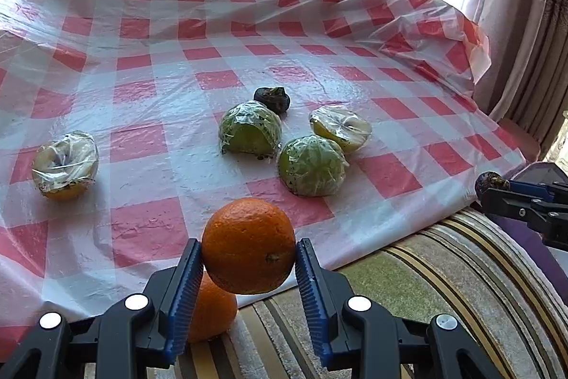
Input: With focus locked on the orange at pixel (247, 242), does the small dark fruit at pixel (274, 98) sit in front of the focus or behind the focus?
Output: behind the focus
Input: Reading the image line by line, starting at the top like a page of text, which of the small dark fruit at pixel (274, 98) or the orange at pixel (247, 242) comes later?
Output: the orange
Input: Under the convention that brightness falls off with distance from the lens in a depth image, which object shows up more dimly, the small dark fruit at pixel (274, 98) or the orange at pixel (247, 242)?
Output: the small dark fruit
